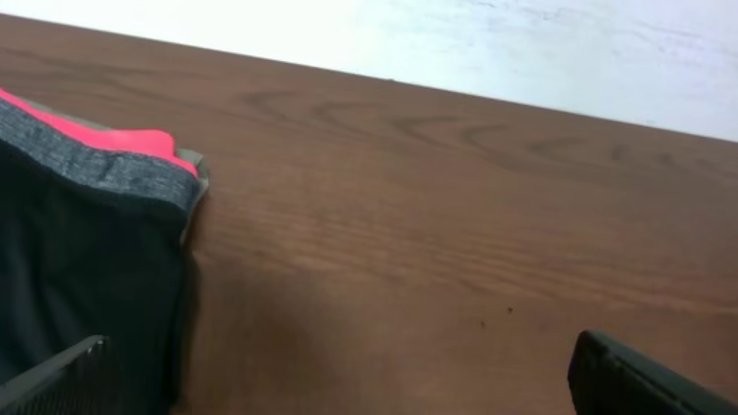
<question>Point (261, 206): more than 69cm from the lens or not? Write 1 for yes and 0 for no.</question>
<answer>0</answer>
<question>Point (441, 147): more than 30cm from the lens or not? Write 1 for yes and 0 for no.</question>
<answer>1</answer>
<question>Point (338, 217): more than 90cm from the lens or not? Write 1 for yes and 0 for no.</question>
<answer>0</answer>
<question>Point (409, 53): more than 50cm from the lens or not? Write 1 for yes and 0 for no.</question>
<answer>1</answer>
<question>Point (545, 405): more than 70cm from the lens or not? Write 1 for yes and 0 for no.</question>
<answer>0</answer>
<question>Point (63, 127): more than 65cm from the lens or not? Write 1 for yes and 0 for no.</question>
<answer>0</answer>
